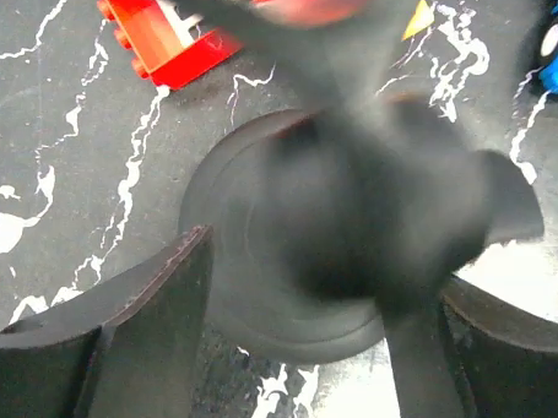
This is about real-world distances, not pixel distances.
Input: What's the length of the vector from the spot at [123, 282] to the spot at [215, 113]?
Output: 147 mm
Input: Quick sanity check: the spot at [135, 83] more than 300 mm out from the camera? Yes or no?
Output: no
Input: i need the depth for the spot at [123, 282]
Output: 99 mm
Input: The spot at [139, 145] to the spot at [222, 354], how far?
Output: 107 mm
